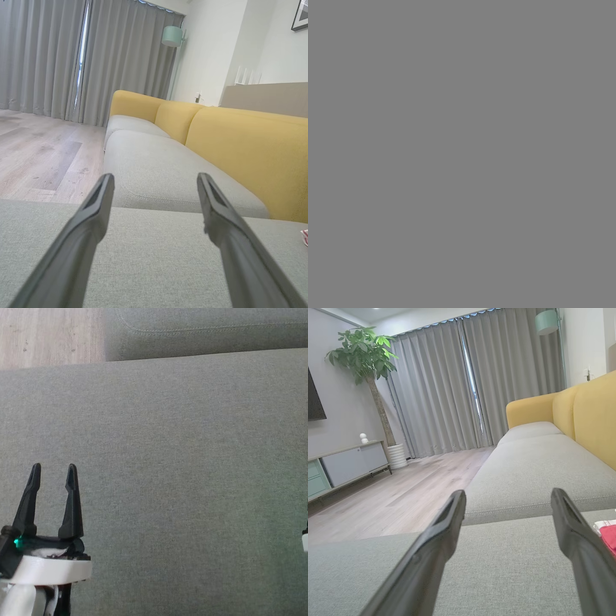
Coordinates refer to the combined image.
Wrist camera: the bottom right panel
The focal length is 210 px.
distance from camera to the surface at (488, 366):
347 centimetres.
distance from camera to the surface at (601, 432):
81 centimetres.
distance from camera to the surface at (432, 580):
7 centimetres.
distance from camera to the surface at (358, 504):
216 centimetres.
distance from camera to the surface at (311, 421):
265 centimetres.
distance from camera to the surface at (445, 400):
382 centimetres.
